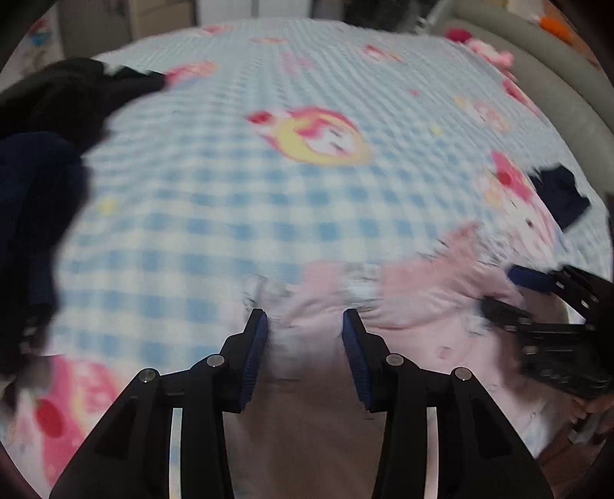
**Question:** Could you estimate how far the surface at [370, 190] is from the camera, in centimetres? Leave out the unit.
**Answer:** 18.1

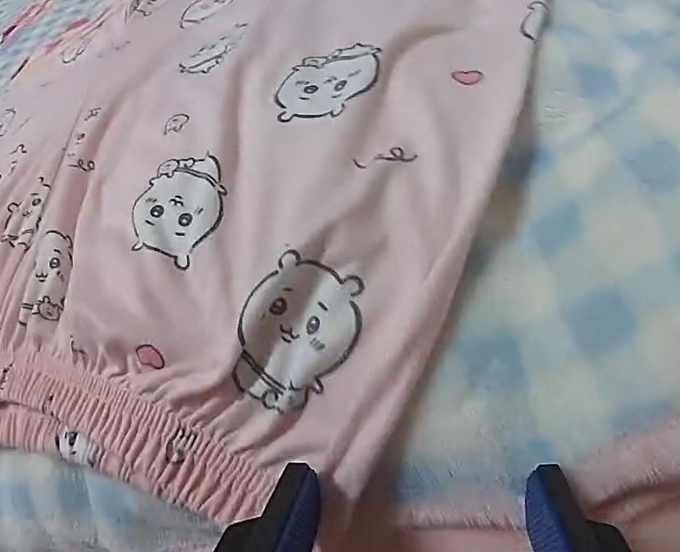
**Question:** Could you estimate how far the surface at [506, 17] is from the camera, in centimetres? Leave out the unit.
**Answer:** 17.1

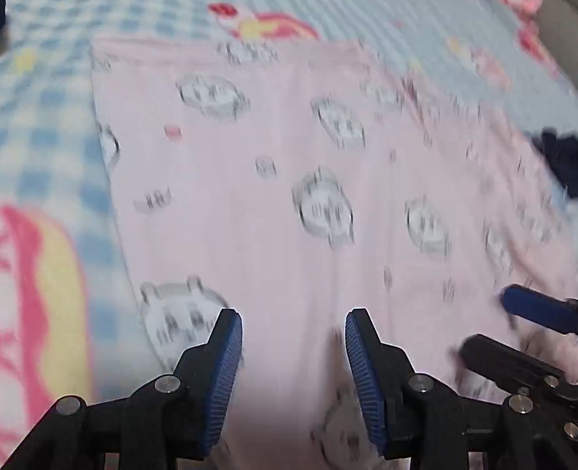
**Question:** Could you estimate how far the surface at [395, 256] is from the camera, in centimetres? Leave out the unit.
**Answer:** 17.8

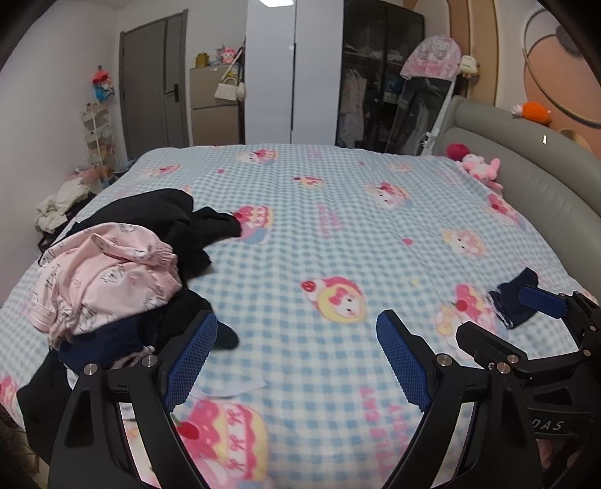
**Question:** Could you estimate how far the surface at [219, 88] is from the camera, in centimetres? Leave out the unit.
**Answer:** 149.2

